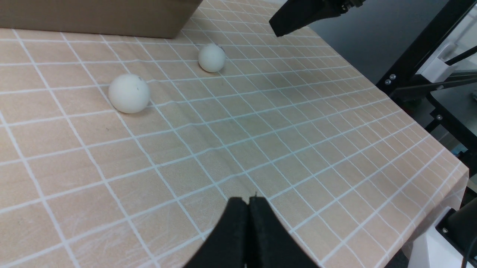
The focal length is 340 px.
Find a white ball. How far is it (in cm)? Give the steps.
Pixel: (129, 92)
Edges: (108, 93), (149, 93)
Size in the image = 149 − 108 = 41 px
True size ≈ 3.8 cm
Distance = focal length × true size / size in the image = 340 × 3.8 / 41 = 31.5 cm
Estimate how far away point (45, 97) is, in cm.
30.9
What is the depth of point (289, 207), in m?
0.358
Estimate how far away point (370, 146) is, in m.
0.554
